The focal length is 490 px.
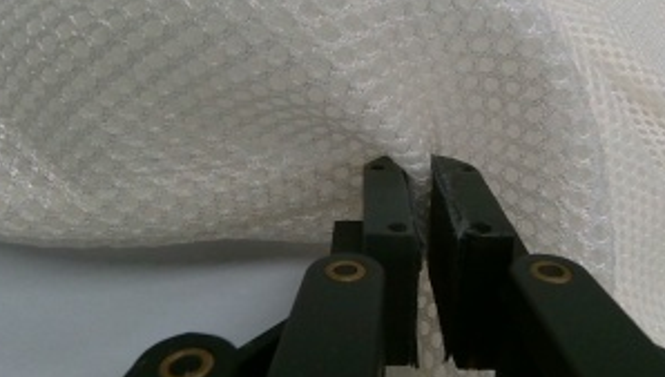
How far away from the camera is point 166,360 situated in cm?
6.2

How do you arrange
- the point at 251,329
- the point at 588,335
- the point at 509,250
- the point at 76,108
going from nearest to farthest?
the point at 588,335, the point at 509,250, the point at 76,108, the point at 251,329

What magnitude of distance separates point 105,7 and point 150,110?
2.2 centimetres

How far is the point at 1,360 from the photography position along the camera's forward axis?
132mm

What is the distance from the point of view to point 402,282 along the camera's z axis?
8.2cm

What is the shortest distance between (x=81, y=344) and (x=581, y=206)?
0.442ft

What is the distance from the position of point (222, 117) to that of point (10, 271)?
8.3 cm

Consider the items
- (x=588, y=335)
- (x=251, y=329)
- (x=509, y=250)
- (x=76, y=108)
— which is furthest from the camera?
(x=251, y=329)

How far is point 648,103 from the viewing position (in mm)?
203

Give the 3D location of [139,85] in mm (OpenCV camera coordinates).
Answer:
(-39, -21, 102)

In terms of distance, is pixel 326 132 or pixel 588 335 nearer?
pixel 588 335

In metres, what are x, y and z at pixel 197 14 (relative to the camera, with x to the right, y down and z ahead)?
(-0.028, -0.036, 0.103)

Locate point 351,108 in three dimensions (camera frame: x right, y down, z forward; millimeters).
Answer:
(4, -17, 101)

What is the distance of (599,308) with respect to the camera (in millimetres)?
64

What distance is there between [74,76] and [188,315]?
0.242ft

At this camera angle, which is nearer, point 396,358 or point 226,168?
point 396,358

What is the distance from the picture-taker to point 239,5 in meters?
0.096

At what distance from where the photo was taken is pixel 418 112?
0.115 meters

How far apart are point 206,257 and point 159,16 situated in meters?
0.071

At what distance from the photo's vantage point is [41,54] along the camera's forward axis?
0.104m

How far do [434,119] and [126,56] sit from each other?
7.0 cm

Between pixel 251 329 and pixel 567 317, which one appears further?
pixel 251 329

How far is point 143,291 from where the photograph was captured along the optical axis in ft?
0.470
